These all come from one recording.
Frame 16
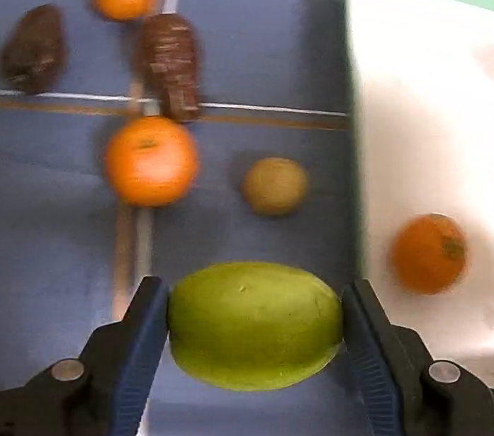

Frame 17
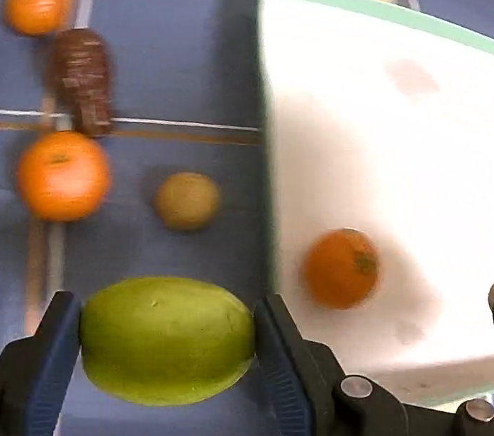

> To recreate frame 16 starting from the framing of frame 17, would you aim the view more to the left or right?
left
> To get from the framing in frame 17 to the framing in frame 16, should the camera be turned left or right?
left
